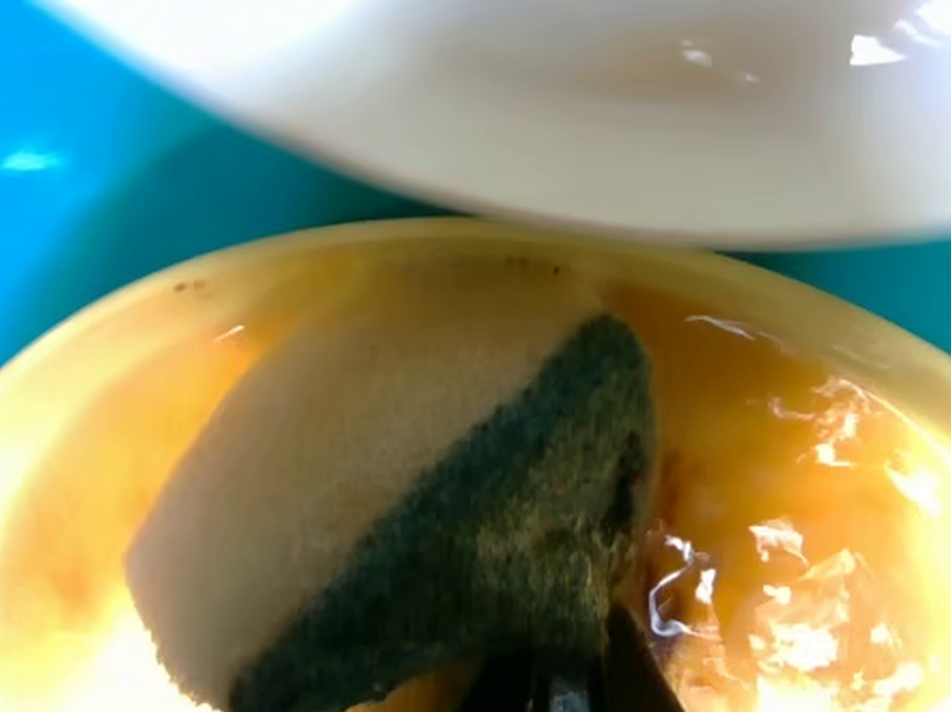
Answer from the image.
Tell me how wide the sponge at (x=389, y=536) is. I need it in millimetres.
48
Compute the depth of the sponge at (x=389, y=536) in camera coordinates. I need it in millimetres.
87
